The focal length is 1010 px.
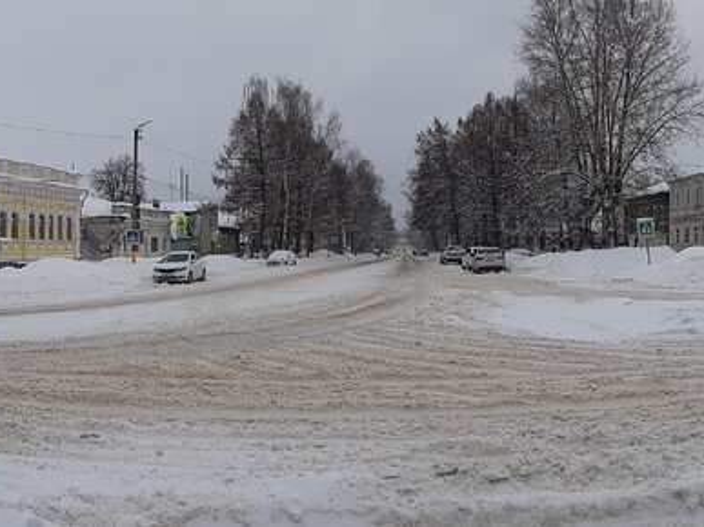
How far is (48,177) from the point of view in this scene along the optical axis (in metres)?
56.3

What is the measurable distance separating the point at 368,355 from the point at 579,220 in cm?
4092

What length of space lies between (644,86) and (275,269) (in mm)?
19636

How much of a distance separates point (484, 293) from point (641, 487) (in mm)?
19072

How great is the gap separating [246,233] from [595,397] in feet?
207

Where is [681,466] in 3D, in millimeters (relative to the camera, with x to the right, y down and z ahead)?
(1824, 1122, 5559)

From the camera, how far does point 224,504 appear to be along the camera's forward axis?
4.74 meters

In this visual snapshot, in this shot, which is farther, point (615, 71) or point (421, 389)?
point (615, 71)

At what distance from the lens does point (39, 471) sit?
558 centimetres

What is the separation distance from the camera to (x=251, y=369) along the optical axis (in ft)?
34.2

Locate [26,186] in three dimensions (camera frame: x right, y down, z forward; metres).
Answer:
(-16.91, -4.02, 52.96)

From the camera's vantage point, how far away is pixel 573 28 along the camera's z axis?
43011 millimetres

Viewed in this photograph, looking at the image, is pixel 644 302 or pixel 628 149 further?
pixel 628 149

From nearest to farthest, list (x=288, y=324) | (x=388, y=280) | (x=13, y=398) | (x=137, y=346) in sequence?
(x=13, y=398) < (x=137, y=346) < (x=288, y=324) < (x=388, y=280)

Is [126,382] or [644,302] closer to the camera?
[126,382]

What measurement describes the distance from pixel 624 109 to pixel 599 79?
1.71m

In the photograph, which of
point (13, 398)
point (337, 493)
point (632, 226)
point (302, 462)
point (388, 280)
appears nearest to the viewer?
point (337, 493)

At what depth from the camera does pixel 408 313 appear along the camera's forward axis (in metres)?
18.2

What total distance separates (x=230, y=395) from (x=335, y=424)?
1.71 meters

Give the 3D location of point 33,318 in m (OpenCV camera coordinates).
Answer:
(-5.65, 0.99, 18.10)

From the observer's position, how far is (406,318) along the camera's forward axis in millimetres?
16985

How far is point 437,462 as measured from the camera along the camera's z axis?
573 centimetres

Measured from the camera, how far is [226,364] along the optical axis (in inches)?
428
